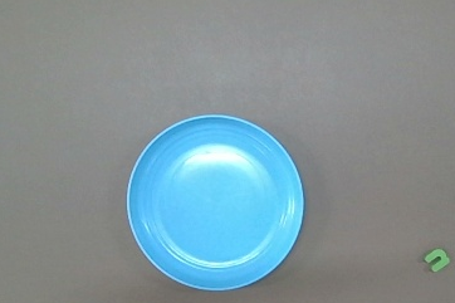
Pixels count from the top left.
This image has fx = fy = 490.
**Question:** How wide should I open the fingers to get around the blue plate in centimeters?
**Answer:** 20 cm

